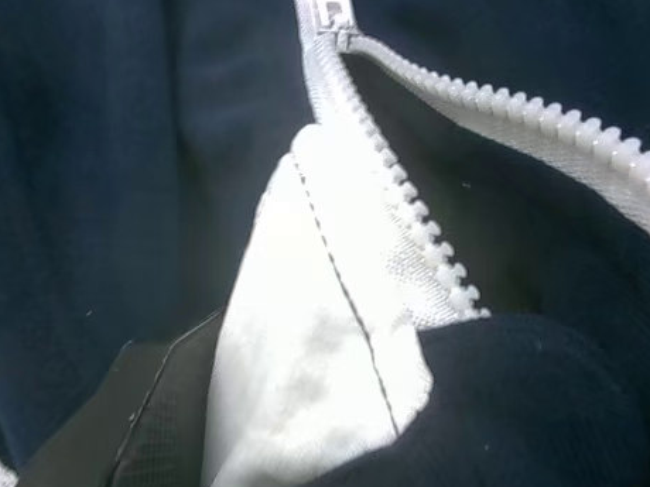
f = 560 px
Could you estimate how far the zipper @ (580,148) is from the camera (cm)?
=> 7.2 centimeters.
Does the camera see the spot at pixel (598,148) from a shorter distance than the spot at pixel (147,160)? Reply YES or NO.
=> YES.
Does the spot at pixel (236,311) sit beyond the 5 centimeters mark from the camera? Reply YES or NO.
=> YES.
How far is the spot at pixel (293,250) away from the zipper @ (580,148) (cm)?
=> 4.3 centimeters.
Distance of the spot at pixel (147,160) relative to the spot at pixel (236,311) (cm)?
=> 4.9 centimeters.
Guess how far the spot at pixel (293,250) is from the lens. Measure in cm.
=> 8.5 centimeters.
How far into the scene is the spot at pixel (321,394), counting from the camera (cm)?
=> 7.1 centimeters.
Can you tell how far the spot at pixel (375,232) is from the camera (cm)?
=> 8.2 centimeters.
